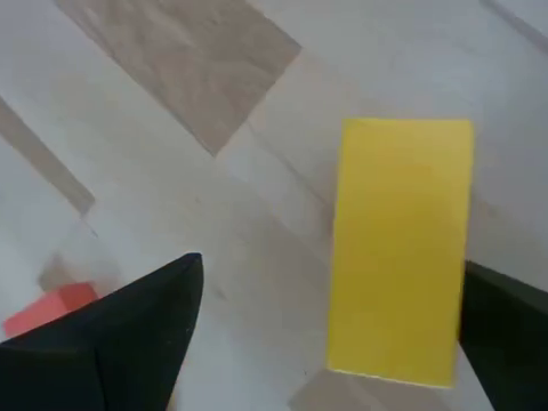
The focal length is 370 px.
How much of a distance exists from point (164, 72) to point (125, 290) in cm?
8.3

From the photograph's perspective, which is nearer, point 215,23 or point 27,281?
point 215,23

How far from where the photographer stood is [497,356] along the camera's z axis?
0.08m

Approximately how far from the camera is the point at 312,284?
4.66 inches

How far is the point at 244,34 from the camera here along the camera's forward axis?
12.3 centimetres

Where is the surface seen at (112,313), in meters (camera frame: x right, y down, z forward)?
(-0.030, 0.020, 0.069)

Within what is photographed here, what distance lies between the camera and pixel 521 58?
0.325 feet

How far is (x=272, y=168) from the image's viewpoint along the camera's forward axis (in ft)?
0.40

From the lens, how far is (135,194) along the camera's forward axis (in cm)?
13.7

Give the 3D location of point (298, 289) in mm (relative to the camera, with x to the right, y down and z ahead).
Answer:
(8, 27, 120)

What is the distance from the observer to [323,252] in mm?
117

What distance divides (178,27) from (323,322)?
0.11 metres

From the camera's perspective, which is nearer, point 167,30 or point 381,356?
point 381,356

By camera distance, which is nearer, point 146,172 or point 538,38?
point 538,38

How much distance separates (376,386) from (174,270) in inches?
2.85

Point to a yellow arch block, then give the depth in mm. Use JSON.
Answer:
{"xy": [401, 244], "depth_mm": 82}

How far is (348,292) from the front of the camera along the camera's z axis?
0.281ft

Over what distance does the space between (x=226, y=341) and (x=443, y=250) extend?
0.267ft
